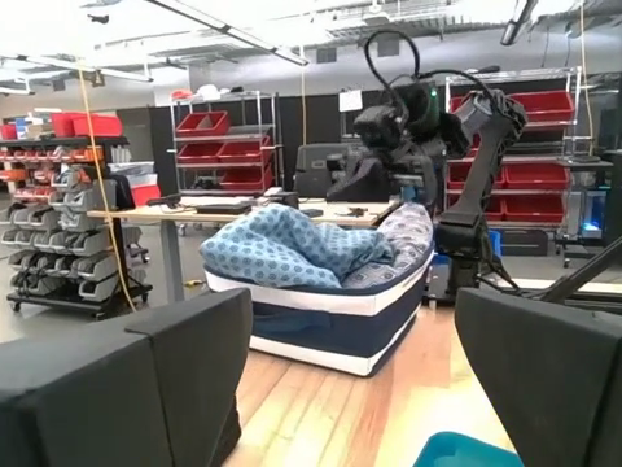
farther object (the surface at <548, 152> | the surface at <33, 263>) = The surface at <548, 152>
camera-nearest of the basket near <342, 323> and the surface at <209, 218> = The basket near <342, 323>
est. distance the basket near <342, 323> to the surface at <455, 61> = 4.87 m
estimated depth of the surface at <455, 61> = 4.64 m
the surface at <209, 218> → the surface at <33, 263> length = 1.55 m
